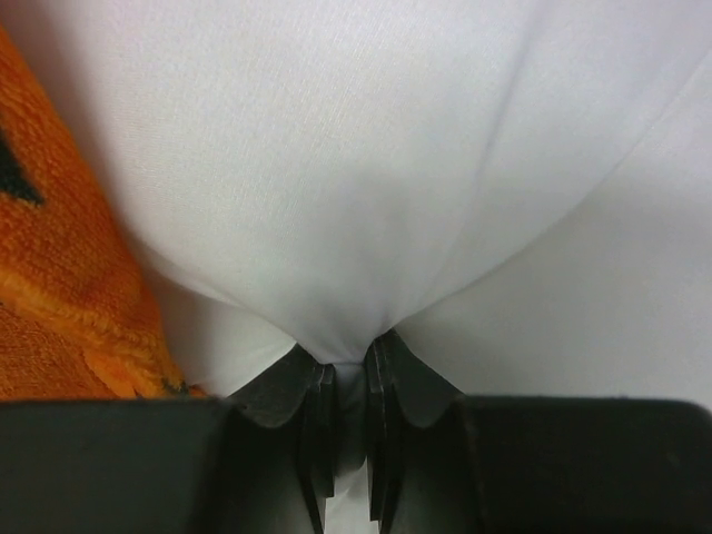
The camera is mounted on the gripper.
Q: So is the point at x=118, y=198 further from the camera than 59mm, would you say? Reply YES or NO.
A: YES
Q: What depth does the camera see the point at x=28, y=48 at? Use mm.
A: Approximately 110mm.
Q: Checking: how far is the point at x=366, y=181 from my camera right now? Use mm.
A: Approximately 118mm.
